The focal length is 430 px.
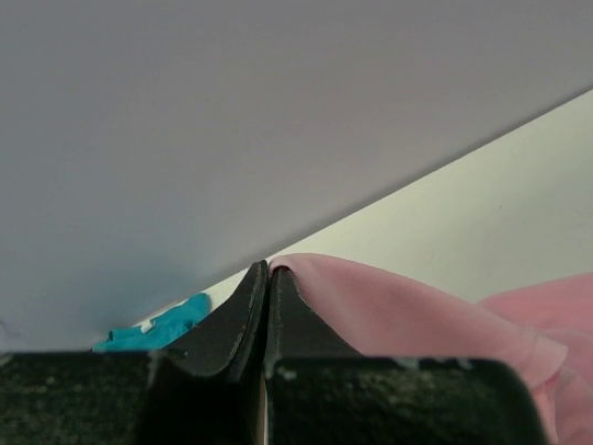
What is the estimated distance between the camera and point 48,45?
33.3cm

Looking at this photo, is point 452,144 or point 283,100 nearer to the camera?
point 283,100

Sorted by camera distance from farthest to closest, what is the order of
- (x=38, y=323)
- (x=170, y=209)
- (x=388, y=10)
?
(x=38, y=323), (x=170, y=209), (x=388, y=10)

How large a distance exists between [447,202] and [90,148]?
42.1 cm

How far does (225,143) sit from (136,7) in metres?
0.161

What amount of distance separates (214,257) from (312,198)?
170mm

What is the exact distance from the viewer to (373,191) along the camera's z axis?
1.939ft

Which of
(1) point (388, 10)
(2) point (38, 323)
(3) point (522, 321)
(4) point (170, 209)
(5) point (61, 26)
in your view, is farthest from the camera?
(2) point (38, 323)

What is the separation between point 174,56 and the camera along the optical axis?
367 mm

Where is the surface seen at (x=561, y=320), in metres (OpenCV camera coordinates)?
(0.266, 0.098, 0.432)

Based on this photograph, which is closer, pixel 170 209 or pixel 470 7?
pixel 470 7

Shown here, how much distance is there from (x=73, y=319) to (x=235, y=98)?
18.17 inches

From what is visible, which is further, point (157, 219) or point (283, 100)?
point (157, 219)

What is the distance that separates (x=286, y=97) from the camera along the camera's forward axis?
43.1cm

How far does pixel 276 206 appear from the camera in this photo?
22.25 inches

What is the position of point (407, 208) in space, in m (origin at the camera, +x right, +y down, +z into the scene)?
(0.147, -0.018, 0.576)

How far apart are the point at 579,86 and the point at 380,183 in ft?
0.874

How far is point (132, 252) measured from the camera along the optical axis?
1.853ft

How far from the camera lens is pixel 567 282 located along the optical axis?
0.446 metres

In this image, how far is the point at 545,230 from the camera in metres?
0.482

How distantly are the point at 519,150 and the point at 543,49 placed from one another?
0.405ft

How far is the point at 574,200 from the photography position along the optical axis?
1.583ft

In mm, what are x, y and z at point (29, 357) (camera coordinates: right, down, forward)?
(-21, 11, 33)
